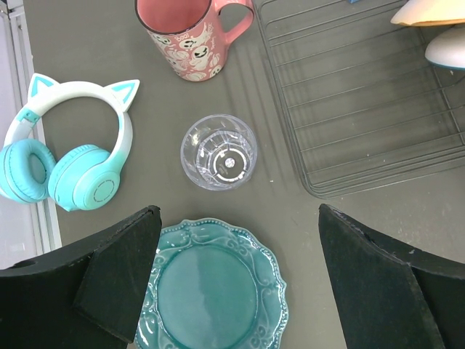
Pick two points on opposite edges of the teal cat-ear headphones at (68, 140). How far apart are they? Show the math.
True span ≈ 17.7 cm
Edge pixels: (7, 133), (129, 148)
Apparent span = √((129 - 7)² + (148 - 133)²) = 123 px
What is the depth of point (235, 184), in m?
0.371
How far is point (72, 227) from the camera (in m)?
0.410
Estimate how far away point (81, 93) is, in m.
0.420
